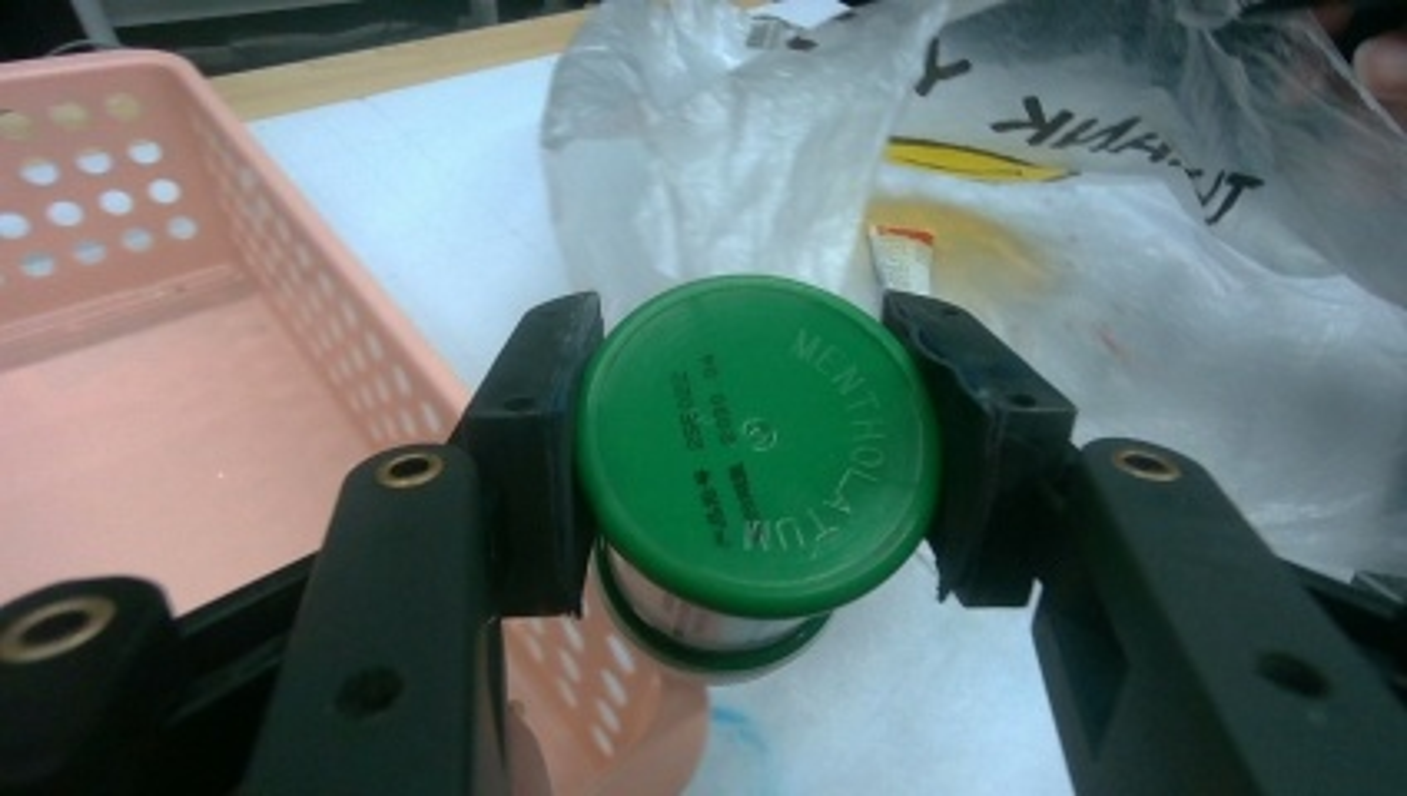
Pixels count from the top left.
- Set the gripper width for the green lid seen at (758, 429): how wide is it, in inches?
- 1.7 inches
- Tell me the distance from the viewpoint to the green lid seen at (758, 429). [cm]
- 8.8 centimeters
